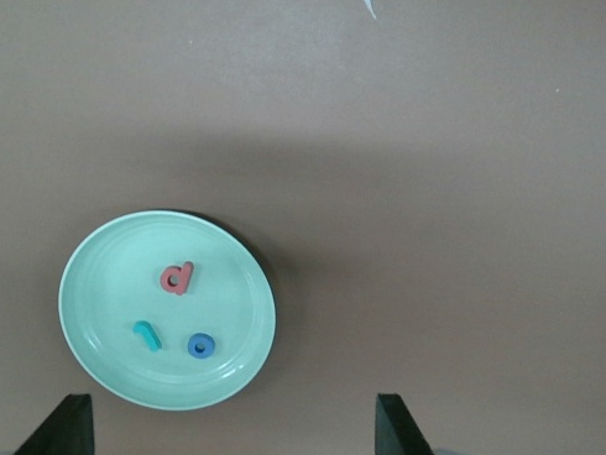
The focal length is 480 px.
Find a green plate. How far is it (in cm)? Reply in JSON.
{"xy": [111, 291], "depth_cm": 45.4}
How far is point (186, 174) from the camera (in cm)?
42.7
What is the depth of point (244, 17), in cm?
38.9
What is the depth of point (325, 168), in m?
0.419
